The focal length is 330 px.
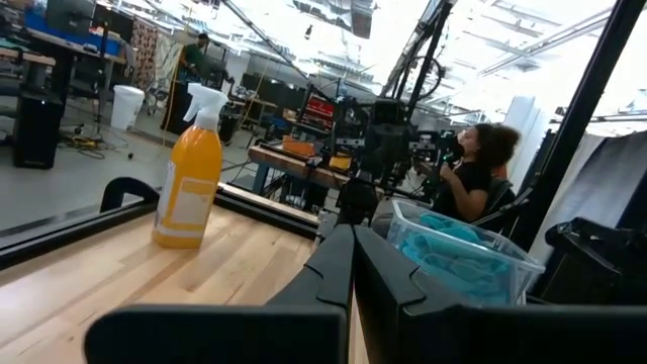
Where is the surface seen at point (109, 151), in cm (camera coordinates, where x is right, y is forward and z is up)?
(-250.0, 375.9, 38.8)

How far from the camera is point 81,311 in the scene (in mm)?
339

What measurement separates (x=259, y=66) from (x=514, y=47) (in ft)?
12.945

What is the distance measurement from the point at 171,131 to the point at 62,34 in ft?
7.260

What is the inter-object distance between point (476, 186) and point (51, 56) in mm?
4122

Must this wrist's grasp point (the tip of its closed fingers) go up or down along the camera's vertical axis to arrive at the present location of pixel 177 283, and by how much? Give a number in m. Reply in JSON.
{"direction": "down", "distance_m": 0.114}

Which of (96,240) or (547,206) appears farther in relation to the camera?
(547,206)

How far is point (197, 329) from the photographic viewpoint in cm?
3.4

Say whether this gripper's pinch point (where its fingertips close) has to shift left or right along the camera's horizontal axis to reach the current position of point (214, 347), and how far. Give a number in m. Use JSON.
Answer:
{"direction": "left", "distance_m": 0.022}

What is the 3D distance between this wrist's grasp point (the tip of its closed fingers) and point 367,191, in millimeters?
612

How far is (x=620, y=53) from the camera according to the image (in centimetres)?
63.1

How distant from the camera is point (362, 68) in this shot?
5.464 metres

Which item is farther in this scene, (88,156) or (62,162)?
(88,156)

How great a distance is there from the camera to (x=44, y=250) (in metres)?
0.406

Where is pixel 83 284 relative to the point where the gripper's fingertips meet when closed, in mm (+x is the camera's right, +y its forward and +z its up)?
(-292, 268, -97)

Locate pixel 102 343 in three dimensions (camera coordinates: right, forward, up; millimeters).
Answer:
(-24, 35, -17)

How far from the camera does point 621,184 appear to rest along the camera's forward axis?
2.488m

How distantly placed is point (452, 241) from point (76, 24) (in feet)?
15.113

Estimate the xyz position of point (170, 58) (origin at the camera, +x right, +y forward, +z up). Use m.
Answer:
(-2.563, 5.366, 2.089)

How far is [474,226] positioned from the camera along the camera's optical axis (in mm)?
694

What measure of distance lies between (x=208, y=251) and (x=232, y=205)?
0.229 m

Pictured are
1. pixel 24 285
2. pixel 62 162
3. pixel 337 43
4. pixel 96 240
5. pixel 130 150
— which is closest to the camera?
pixel 24 285

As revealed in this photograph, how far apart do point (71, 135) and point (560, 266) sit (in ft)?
16.670

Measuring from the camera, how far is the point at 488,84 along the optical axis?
16.819 ft

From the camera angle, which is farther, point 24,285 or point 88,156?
point 88,156

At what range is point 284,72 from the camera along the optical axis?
5715 mm

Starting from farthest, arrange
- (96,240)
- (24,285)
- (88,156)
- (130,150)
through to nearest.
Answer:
(130,150)
(88,156)
(96,240)
(24,285)
